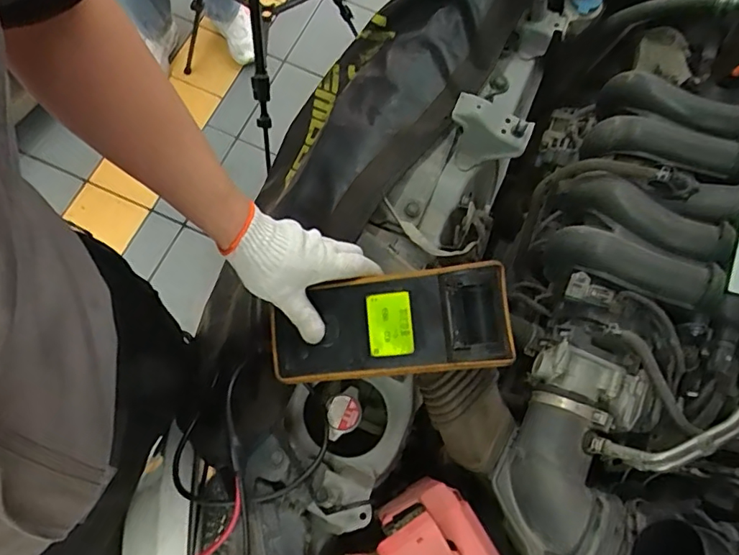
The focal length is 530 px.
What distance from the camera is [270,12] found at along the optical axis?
118.7cm

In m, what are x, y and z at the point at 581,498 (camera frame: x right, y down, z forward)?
(0.205, 0.214, 0.509)

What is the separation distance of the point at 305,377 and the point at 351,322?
2.92 inches

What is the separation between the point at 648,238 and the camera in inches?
22.84

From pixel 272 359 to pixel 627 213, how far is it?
0.428 meters

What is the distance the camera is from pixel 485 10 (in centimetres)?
75.7

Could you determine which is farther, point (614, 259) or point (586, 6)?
point (586, 6)

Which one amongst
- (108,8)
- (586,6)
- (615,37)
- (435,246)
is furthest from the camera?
(615,37)

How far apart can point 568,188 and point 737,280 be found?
0.206m

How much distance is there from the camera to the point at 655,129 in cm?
62.6

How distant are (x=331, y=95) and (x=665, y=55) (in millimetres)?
573

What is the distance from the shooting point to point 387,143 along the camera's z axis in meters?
0.687

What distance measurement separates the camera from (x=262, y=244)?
0.501 metres

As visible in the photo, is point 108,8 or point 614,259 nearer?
point 108,8

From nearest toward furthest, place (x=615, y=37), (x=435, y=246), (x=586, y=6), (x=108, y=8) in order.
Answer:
(x=108, y=8) → (x=435, y=246) → (x=586, y=6) → (x=615, y=37)

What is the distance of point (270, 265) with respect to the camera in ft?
1.632

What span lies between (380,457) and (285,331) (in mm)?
181

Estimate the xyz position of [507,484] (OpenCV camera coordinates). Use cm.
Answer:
(15.3, 22.9, 57.9)

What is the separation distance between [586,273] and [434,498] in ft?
0.951

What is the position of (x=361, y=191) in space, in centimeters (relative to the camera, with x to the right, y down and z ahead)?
(-1.1, -11.6, 71.2)

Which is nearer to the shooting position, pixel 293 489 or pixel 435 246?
pixel 293 489

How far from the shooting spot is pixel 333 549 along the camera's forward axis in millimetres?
573

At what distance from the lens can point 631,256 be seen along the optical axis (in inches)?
22.50
